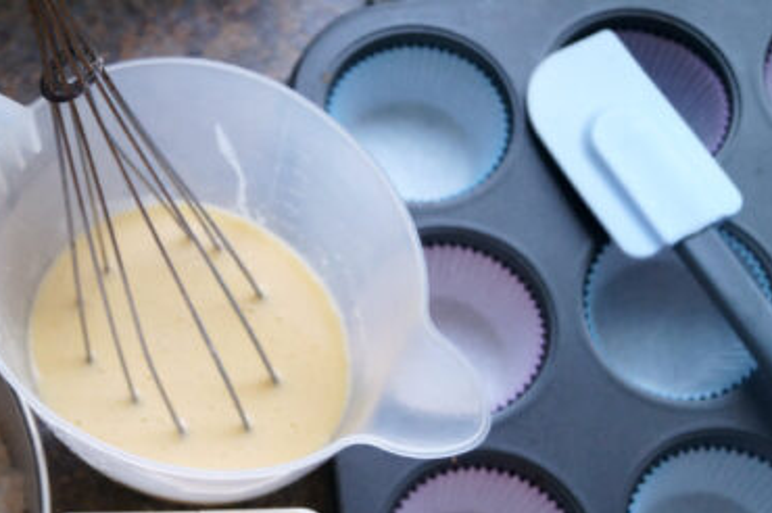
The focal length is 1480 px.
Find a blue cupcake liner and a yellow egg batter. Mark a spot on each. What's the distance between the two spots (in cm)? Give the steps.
Blue cupcake liner: pixel (668, 332), depth ≈ 51.7 cm
Yellow egg batter: pixel (184, 351), depth ≈ 47.3 cm
Offset in the image plane ≈ 16.9 cm
Depth offset = 51.7 − 47.3 = 4.4 cm
Distance = √(offset in the image plane² + depth offset²) = √(16.9² + 4.4²) = 17.5 cm
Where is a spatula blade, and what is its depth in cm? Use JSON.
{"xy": [626, 147], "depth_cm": 50.3}
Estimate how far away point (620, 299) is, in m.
0.518
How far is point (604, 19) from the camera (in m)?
0.520
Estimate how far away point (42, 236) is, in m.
0.485
